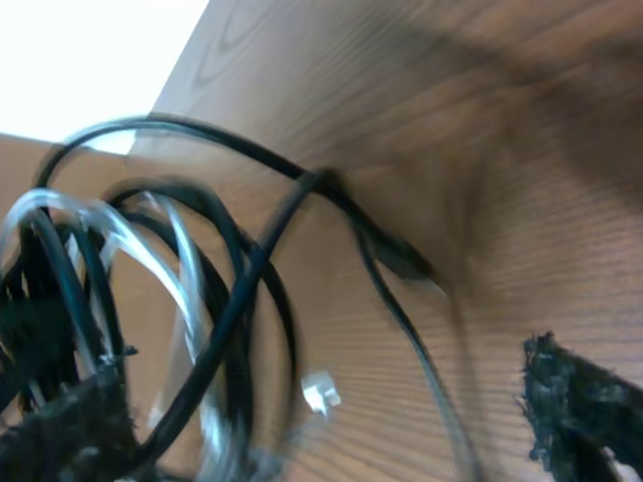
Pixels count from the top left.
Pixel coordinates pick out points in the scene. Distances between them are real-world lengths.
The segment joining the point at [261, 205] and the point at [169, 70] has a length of 0.47 metres.
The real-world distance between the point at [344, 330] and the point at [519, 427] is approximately 0.19 metres.
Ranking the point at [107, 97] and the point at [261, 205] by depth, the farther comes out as the point at [107, 97].
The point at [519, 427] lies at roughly 0.08 metres from the camera.
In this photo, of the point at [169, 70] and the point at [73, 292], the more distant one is the point at [169, 70].
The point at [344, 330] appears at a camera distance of 0.27 metres.
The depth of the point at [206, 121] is 0.52 metres.
